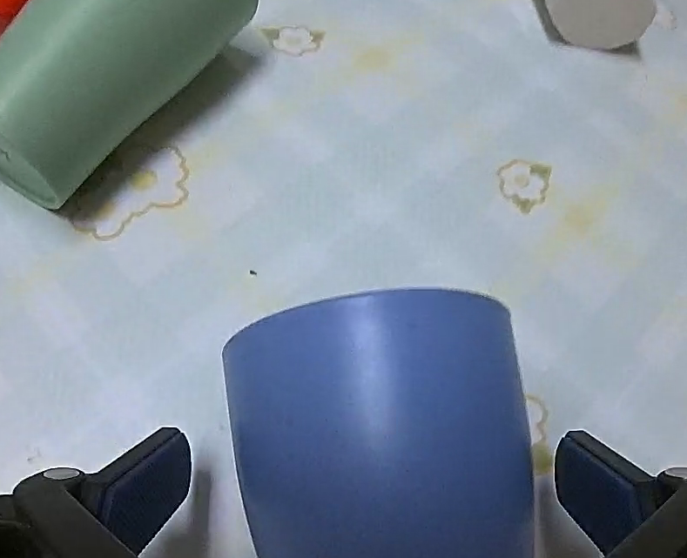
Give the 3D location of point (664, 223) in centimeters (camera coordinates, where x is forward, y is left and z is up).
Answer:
(23.7, -12.7, 2.2)

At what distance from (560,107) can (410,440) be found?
195 mm

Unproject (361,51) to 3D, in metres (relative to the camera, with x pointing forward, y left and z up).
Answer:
(0.265, -0.007, 0.096)

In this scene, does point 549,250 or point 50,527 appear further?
point 549,250

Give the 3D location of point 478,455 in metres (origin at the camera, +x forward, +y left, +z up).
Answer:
(0.119, -0.025, -0.034)

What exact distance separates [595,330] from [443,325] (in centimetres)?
10.7

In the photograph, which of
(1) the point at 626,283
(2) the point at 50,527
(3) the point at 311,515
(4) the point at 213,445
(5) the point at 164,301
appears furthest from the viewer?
(1) the point at 626,283

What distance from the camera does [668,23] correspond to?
12.17 inches

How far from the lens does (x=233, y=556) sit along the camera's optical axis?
0.541ft

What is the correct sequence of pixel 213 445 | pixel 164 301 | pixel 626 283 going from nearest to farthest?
1. pixel 213 445
2. pixel 164 301
3. pixel 626 283

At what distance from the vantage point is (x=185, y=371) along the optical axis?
18.9cm

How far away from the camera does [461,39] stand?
0.905 feet

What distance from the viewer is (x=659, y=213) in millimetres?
239

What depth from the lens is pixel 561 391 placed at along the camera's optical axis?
19.9 centimetres

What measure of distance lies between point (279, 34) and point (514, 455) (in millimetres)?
208

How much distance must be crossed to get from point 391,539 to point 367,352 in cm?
3.5

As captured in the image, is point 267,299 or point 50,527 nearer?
point 50,527

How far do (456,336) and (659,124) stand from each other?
20.1cm

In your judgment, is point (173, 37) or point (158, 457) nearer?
point (158, 457)

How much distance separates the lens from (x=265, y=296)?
20.4 centimetres

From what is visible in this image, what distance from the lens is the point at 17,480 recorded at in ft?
0.546

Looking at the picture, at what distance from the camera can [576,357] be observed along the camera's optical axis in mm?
205

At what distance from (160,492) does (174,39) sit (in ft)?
0.473
